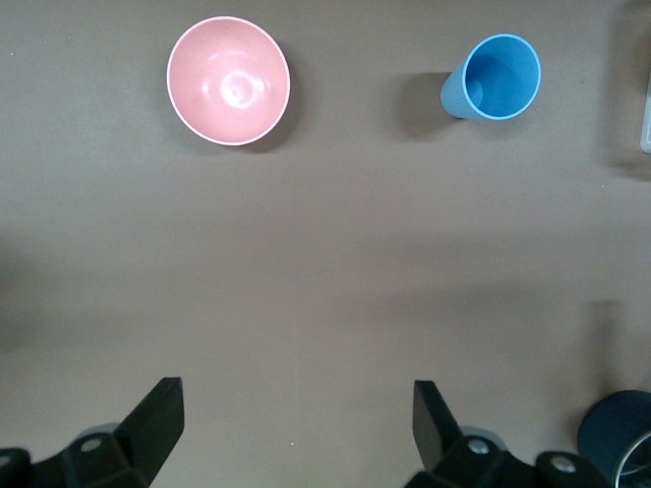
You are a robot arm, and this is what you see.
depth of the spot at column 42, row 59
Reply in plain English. Approximately 0.469 meters.
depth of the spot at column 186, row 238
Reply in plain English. Approximately 0.521 meters.
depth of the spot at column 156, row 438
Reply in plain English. Approximately 0.126 meters.
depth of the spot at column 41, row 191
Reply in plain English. Approximately 0.499 meters.
